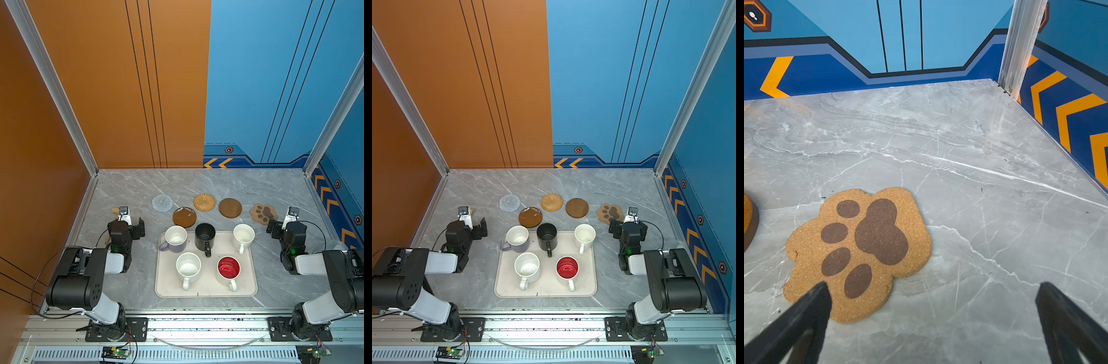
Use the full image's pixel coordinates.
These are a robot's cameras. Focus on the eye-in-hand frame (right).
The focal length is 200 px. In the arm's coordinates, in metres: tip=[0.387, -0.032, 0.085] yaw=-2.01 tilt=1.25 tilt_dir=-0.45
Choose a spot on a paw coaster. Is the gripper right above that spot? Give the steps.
Paw coaster: pixel (860, 249)
Spot straight below the gripper: (936, 330)
Offset right in the image: about -0.068 m
Offset up in the image: about 0.054 m
Image right, in the arm's axes = (cos(yaw), sin(yaw)) = (cos(-2.01), sin(-2.01)) = (-0.425, -0.905)
Image up, in the arm's axes = (-sin(yaw), cos(yaw)) = (0.905, -0.425)
Move = offset right * image right + offset up * image up = -0.068 * (-0.425, -0.905) + 0.054 * (0.905, -0.425) = (0.078, 0.039) m
Goal = tip + move = (0.387, -0.032) + (0.078, 0.039) = (0.465, 0.007) m
Length of the move = sqrt(0.078^2 + 0.039^2) = 0.087 m
Lined up (within 0.02 m)? 0.087 >= 0.02, so no
